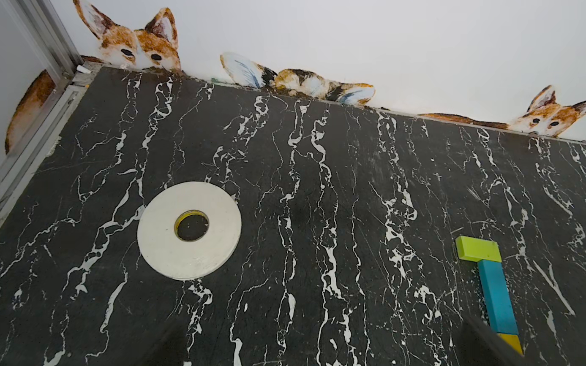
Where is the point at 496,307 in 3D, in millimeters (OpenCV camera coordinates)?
(268, 153, 350)

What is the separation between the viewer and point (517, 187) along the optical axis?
474mm

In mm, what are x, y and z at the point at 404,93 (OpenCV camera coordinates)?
(220, -165, 530)

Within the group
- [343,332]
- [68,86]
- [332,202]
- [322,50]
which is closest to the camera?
[343,332]

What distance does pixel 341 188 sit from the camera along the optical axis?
0.44 metres

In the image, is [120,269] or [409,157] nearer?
[120,269]

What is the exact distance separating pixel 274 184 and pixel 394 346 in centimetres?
25.4

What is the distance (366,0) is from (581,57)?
394 millimetres

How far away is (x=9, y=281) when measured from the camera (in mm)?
341

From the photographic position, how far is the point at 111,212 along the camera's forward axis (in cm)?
38.8

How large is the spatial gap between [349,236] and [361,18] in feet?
1.03

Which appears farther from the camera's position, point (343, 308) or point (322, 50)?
point (322, 50)

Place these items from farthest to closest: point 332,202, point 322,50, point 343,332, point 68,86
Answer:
point 68,86, point 322,50, point 332,202, point 343,332

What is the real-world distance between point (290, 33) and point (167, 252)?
0.36 meters

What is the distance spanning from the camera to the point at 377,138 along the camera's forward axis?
499mm

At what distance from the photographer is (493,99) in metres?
0.52

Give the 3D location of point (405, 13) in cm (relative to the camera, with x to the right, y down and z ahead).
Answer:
(17.5, -24.7, 41.3)

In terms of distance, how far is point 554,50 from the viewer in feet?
1.41

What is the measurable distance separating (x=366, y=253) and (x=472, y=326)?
312 millimetres

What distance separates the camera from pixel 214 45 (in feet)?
1.62

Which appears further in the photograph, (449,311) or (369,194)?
(369,194)

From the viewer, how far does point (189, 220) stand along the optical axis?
38.7cm
